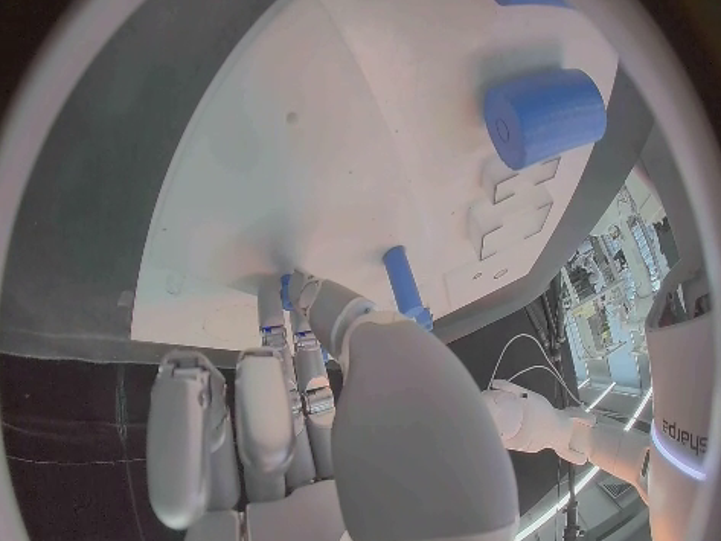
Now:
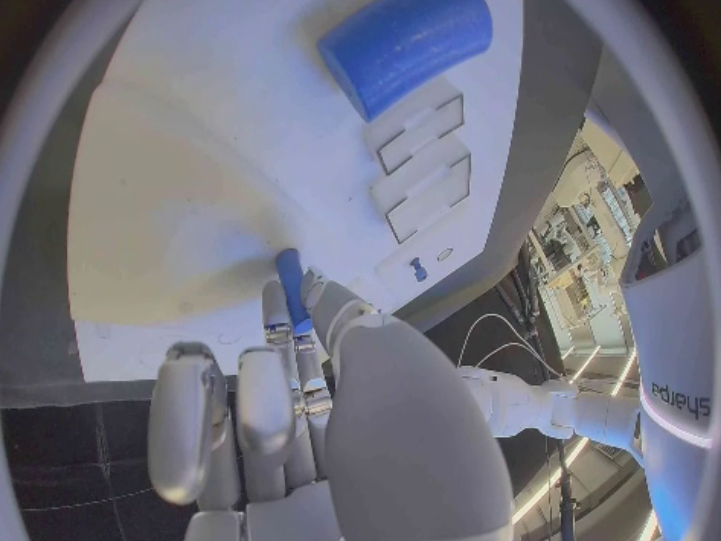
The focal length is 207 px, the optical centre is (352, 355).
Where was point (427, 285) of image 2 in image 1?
[475, 297]
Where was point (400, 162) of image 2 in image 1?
[505, 196]
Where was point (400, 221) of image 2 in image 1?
[488, 243]
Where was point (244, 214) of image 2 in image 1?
[372, 201]
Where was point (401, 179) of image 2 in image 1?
[501, 209]
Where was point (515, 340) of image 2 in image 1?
[544, 363]
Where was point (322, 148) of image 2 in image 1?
[453, 167]
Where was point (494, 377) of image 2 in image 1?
[524, 394]
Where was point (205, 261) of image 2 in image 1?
[317, 235]
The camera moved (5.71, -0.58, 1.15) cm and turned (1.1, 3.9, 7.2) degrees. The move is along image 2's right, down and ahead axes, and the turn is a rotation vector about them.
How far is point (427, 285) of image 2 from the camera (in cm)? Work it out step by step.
Same point in image 1: (475, 297)
Lens distortion: too large to triangulate
Depth ≈ 32.5 cm
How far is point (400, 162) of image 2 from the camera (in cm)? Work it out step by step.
Same point in image 1: (505, 196)
Lens distortion: too large to triangulate
Depth ≈ 9.8 cm
